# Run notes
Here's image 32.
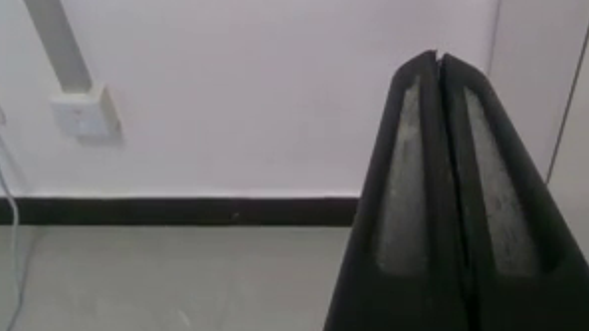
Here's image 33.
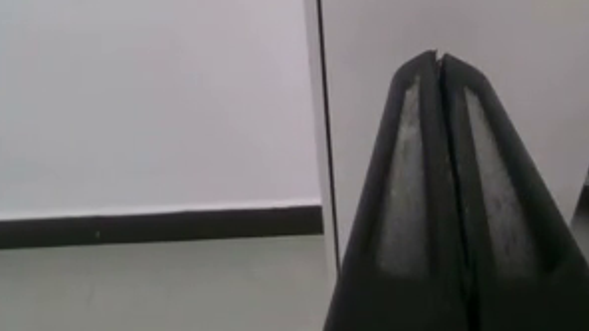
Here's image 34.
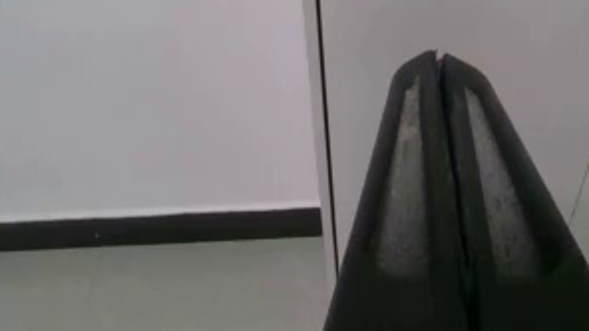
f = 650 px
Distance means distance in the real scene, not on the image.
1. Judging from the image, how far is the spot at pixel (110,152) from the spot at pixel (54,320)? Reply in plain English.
Around 0.312 m, point to point.
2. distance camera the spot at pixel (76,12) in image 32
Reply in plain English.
Around 0.944 m.
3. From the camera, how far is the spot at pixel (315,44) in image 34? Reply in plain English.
I'd estimate 0.530 m.
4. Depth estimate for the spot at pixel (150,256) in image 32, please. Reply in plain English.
Around 1.248 m.
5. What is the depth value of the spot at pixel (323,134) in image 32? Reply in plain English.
It's 1.086 m away.
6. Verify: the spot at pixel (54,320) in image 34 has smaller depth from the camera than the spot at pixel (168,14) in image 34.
No
